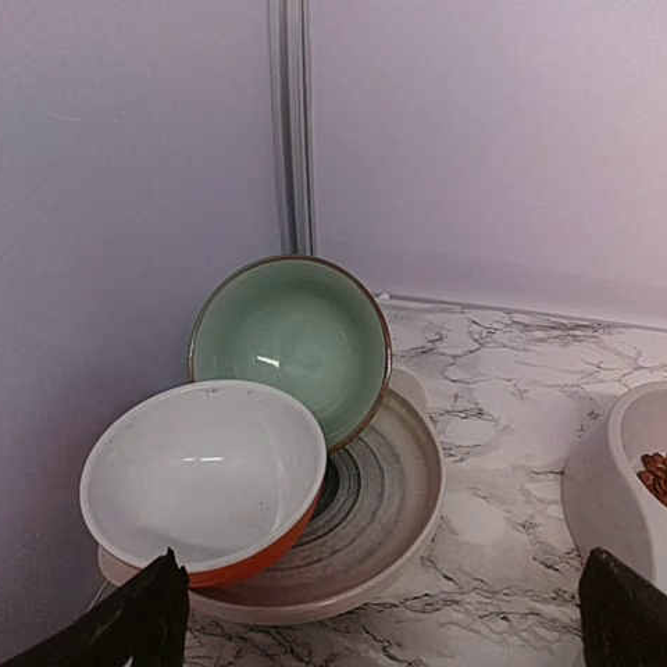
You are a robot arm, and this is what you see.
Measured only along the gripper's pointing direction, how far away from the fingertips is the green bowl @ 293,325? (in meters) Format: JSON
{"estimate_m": 0.205}

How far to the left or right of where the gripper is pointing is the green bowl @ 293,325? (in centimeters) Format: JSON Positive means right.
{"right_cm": -5.4}

